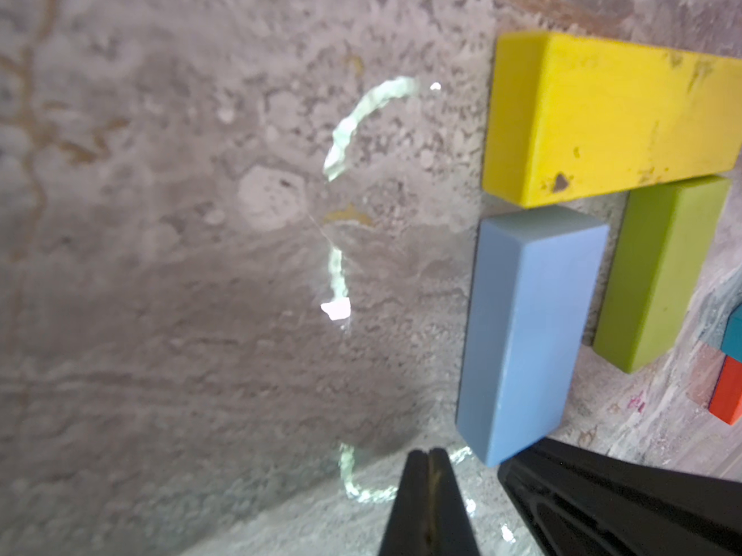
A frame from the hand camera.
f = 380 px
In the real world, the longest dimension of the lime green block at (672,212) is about six centimetres.
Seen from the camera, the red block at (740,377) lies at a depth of twenty-four centimetres.
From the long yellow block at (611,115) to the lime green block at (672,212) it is five centimetres.
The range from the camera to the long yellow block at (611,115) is eight centimetres.
